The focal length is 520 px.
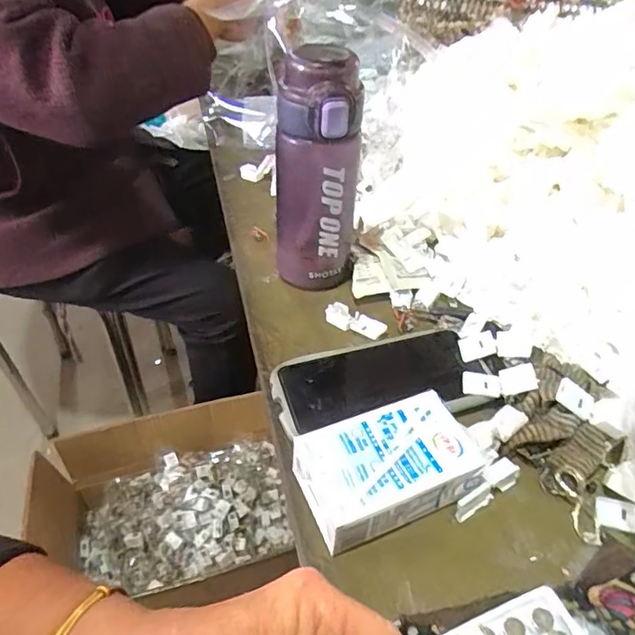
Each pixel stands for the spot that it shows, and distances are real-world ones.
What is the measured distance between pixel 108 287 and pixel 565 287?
633 millimetres

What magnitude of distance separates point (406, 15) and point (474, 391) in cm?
57.2

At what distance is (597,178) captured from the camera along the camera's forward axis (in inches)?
21.15

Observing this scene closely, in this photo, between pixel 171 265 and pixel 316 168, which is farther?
pixel 171 265

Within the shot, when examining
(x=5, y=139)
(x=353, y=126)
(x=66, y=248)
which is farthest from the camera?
(x=66, y=248)

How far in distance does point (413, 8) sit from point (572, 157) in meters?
0.336

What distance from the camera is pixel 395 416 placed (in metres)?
0.353

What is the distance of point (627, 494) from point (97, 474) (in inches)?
32.87

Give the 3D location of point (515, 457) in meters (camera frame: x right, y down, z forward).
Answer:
(0.142, 0.101, 0.376)

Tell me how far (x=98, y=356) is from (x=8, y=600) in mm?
1167

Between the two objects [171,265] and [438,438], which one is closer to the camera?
[438,438]

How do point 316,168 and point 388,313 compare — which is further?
point 388,313

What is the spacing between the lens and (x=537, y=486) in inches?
14.37

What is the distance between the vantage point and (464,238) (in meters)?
0.526

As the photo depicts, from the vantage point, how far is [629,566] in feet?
0.920

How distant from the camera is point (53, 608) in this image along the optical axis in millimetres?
244

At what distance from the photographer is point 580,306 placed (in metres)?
0.456

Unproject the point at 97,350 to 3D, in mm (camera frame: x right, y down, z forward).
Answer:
(-562, 85, 1340)

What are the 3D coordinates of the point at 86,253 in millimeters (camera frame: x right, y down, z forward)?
(-340, -95, 769)

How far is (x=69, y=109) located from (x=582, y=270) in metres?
0.555

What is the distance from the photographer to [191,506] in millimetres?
809

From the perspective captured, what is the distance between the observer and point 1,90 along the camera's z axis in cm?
56.5

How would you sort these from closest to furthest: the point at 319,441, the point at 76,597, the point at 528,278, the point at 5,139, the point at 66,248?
the point at 76,597, the point at 319,441, the point at 528,278, the point at 5,139, the point at 66,248
